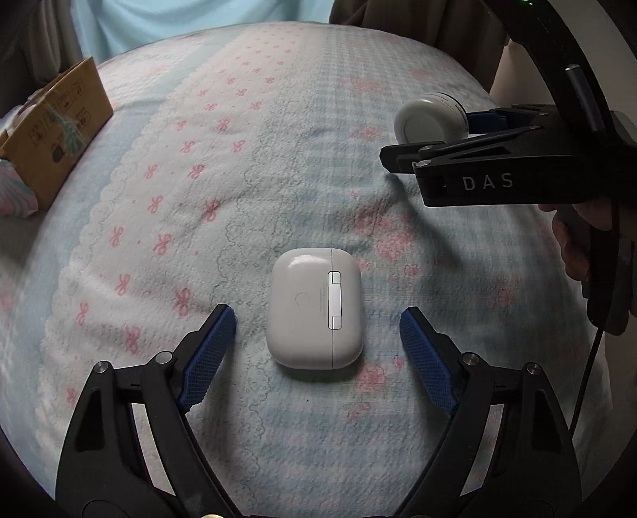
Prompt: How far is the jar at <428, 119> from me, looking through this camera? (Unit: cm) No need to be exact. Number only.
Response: 14

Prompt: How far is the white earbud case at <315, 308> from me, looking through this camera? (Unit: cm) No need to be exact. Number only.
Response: 10

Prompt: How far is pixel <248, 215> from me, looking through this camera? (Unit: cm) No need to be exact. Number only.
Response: 14

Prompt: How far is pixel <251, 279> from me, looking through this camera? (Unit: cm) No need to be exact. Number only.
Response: 12

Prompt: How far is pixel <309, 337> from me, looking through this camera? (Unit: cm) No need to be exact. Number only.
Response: 9

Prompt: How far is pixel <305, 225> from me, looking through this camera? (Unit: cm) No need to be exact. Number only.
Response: 13

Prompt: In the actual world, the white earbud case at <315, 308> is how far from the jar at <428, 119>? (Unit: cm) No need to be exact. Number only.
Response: 14

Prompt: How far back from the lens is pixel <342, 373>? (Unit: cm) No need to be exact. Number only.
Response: 9

